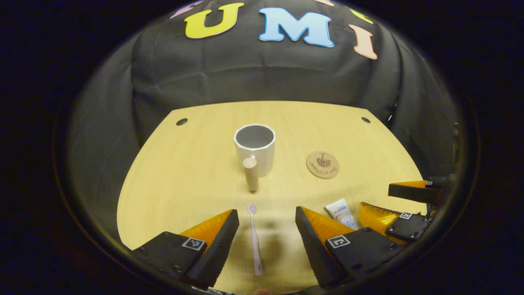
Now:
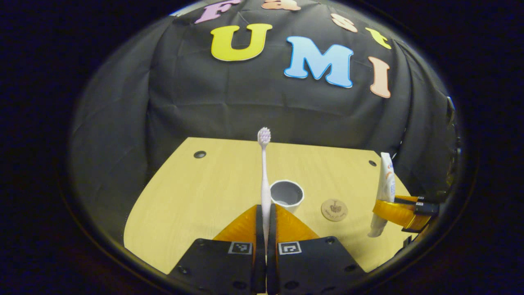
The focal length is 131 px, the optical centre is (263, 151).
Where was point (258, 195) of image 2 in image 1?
[234, 151]
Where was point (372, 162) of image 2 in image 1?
[365, 118]
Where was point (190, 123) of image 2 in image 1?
[173, 98]
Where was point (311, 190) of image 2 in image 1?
[295, 144]
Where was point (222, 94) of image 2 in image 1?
[199, 65]
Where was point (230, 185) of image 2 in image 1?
[207, 144]
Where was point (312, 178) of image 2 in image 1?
[296, 131]
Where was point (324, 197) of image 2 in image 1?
[310, 149]
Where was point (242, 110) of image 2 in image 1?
[220, 75]
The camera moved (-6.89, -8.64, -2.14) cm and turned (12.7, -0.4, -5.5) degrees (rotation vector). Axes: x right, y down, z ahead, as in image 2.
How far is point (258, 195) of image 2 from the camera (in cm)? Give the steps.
Match in image 1: (234, 151)
Lens distortion: too large to triangulate
Depth ≈ 39.6 cm
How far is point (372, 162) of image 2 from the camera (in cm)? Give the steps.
Match in image 1: (365, 118)
Lens distortion: too large to triangulate
Depth ≈ 58.9 cm
